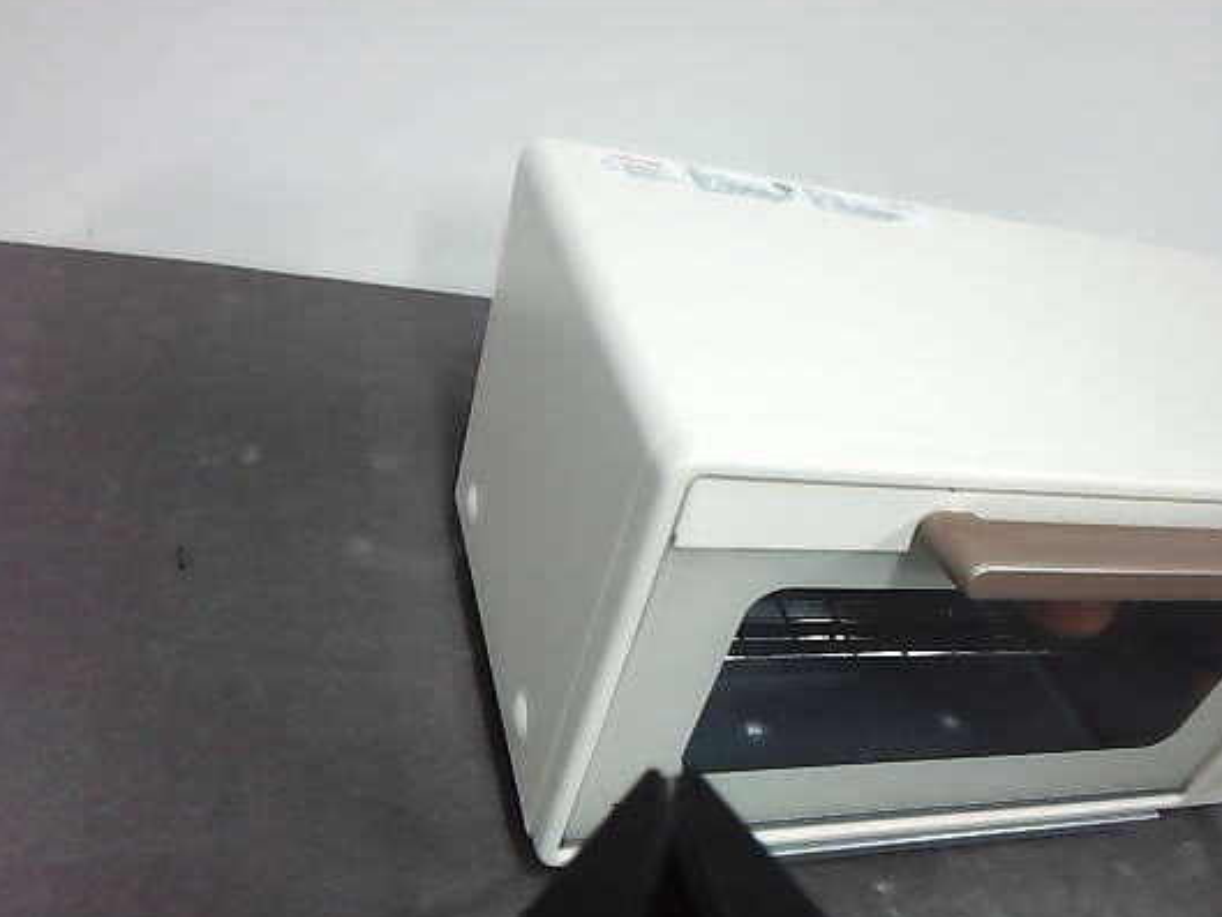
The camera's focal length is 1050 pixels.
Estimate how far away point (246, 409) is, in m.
0.56
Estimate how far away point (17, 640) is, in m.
0.41
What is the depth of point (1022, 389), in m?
0.34
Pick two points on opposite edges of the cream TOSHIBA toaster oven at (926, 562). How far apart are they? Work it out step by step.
Actual span: about 27.0 cm
Edges: (926, 209), (926, 839)
Span in pixels = 839 - 209 = 630 px
